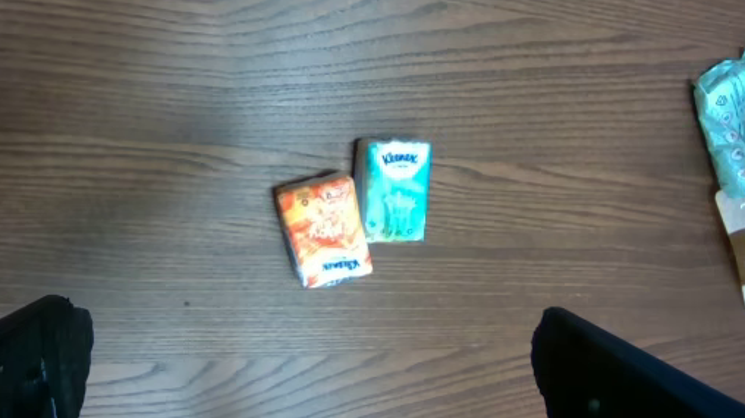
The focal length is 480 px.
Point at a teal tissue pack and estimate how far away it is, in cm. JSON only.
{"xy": [392, 162], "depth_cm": 33.5}
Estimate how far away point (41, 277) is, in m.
0.32
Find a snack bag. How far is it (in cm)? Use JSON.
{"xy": [317, 207], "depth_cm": 32.5}
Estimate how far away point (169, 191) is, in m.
0.33
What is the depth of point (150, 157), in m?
0.32
